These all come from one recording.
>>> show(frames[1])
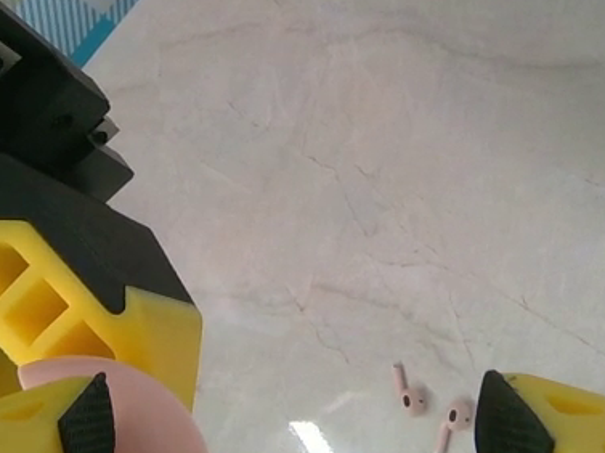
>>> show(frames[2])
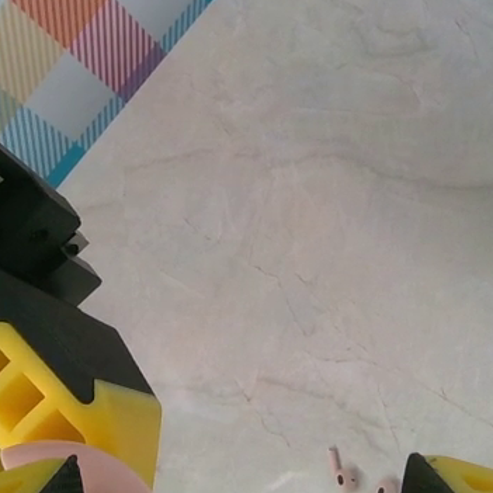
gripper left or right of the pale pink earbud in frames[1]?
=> Left.
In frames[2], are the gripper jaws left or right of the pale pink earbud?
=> Left.
